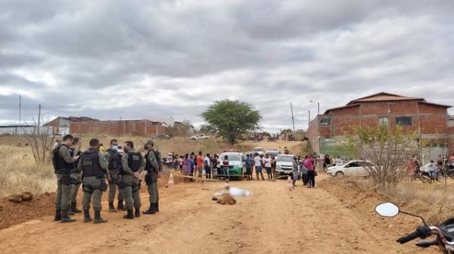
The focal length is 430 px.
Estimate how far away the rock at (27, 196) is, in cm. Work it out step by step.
Edges: (19, 196), (33, 196)
True size ≈ 35.7 cm
Apparent size = 33 − 19 = 14 px
Depth = focal length × true size / apparent size = 430 × 35.7 / 14 = 1096.5 cm
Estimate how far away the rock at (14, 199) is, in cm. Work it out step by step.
Edges: (7, 198), (21, 198)
True size ≈ 36.1 cm
Apparent size = 21 − 7 = 14 px
Depth = focal length × true size / apparent size = 430 × 36.1 / 14 = 1108.8 cm
